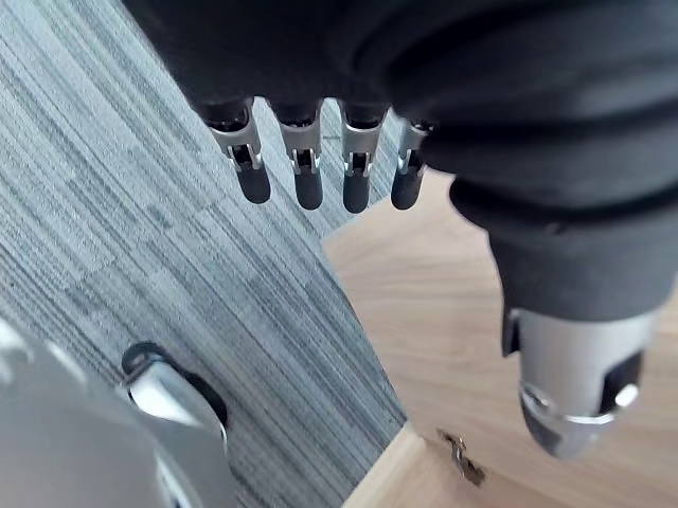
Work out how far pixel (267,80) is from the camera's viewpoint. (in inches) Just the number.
2.5
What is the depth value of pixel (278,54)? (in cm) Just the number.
5.6
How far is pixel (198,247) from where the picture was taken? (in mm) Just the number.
555
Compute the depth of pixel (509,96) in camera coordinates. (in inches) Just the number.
1.6
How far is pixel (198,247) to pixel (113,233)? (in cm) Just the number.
12.2
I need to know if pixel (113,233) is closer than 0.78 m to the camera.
Yes.
